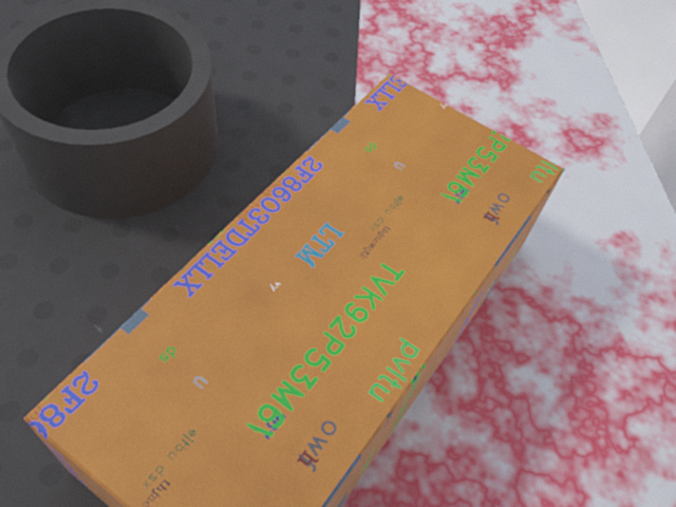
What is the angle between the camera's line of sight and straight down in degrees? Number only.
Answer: 34
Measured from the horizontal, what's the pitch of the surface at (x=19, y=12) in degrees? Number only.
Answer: 0
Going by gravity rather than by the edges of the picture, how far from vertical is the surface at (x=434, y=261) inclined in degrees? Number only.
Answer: 90
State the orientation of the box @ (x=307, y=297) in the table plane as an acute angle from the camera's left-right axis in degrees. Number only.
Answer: 54
